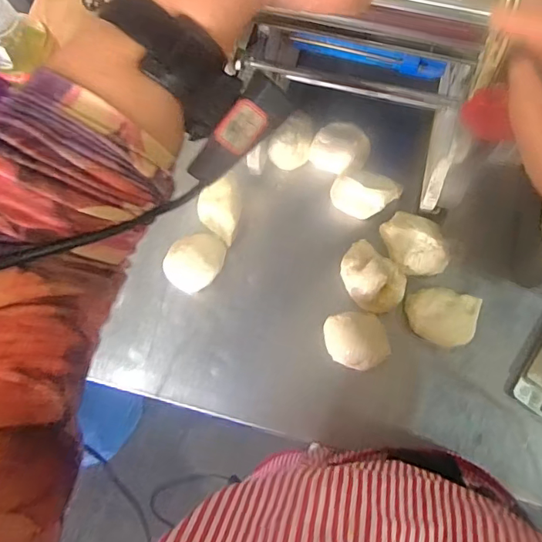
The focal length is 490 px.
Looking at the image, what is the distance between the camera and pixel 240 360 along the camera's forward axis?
23.47 inches

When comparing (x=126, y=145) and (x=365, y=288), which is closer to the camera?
(x=126, y=145)

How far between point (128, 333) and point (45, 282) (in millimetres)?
379

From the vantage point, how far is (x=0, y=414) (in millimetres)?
212

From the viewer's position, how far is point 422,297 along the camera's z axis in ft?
1.796

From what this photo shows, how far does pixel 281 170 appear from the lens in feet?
2.039

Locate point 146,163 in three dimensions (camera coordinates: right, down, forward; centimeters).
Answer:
(-5.9, -5.4, 24.2)

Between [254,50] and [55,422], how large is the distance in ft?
1.217

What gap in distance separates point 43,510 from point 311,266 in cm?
43.3

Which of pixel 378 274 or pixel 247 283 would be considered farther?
pixel 247 283

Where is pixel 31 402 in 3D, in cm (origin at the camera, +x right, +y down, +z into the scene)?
(-9.3, 4.9, 22.0)

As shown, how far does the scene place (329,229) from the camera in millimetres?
618

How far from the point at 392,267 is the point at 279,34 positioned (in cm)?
28.7

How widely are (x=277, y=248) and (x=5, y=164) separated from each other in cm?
41.3

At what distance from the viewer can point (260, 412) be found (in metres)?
0.590

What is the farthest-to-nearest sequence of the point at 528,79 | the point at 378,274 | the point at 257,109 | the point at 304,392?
1. the point at 304,392
2. the point at 378,274
3. the point at 257,109
4. the point at 528,79

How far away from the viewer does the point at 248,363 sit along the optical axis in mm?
598

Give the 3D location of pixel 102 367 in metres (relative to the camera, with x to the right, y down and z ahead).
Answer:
(-0.180, 0.098, 0.593)

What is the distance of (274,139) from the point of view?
578 millimetres

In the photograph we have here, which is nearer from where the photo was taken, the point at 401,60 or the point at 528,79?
the point at 528,79

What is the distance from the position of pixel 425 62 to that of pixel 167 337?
0.424m

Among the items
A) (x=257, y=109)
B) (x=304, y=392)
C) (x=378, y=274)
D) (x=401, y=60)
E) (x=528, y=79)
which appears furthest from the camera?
(x=304, y=392)

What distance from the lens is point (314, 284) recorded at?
61.7 cm
